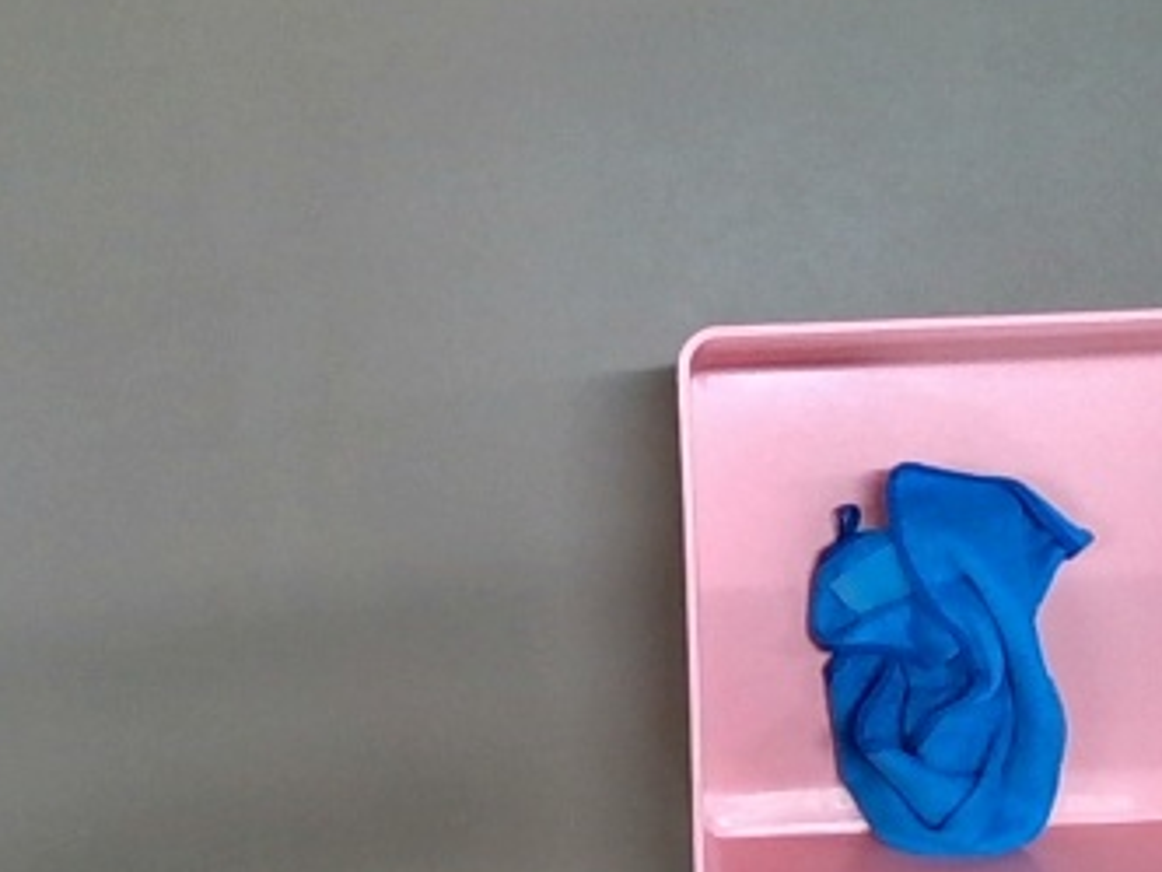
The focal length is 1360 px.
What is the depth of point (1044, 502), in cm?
58.6
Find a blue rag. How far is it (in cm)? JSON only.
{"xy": [922, 604], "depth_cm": 58.7}
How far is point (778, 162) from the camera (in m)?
0.576
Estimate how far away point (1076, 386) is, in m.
0.591
